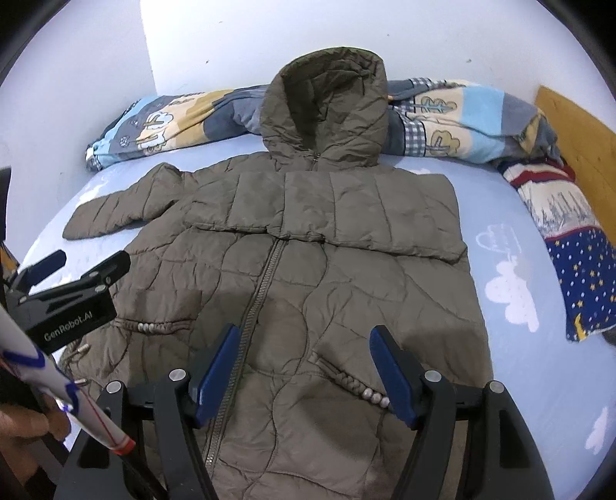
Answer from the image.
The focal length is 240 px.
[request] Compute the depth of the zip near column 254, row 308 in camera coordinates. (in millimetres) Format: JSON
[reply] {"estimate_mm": 237}
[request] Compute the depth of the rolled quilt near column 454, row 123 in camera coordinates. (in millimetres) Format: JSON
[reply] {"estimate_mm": 428}
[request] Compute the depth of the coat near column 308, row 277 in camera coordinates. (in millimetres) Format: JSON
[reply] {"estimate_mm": 259}
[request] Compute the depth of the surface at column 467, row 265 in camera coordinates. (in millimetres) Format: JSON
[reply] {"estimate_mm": 280}
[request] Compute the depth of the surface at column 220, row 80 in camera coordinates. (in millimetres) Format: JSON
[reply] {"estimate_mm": 809}
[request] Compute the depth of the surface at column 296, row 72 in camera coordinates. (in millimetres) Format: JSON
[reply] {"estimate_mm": 352}
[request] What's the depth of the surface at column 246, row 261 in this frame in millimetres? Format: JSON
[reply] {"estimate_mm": 274}
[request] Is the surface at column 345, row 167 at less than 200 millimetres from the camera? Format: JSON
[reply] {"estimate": false}
